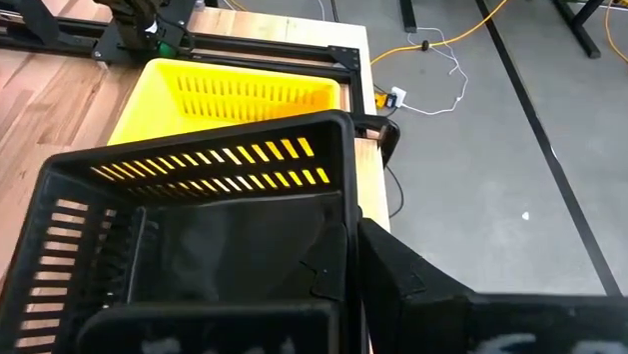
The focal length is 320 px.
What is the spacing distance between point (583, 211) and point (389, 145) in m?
1.67

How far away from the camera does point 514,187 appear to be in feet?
5.34

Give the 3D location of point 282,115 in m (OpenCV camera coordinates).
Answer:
(-0.029, -0.056, 0.297)

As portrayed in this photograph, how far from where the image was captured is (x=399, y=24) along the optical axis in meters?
2.28

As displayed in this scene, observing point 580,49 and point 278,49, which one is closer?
point 278,49

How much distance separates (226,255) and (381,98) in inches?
68.58

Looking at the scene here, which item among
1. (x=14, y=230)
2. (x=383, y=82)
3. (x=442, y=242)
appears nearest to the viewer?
(x=14, y=230)

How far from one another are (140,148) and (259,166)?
0.187 feet

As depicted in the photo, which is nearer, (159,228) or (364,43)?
(159,228)

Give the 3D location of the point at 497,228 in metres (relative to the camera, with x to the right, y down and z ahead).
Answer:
(0.854, 0.239, 1.480)

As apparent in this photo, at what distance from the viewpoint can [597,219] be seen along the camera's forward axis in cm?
158.0

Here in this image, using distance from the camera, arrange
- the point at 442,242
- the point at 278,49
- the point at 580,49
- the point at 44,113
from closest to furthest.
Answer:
the point at 44,113
the point at 278,49
the point at 442,242
the point at 580,49

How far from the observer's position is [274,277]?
0.16m

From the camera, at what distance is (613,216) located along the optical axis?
1600 mm

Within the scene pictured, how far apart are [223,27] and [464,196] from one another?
53.16 inches

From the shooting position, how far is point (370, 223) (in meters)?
0.10

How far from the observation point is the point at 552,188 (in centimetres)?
165.3

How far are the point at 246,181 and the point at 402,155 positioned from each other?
1.56 m

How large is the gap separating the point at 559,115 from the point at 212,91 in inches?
93.11

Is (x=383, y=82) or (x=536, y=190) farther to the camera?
(x=383, y=82)

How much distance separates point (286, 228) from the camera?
6.65 inches

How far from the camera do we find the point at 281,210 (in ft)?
0.57

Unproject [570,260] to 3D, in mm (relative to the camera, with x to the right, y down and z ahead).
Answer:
(1166, 379, 1433)
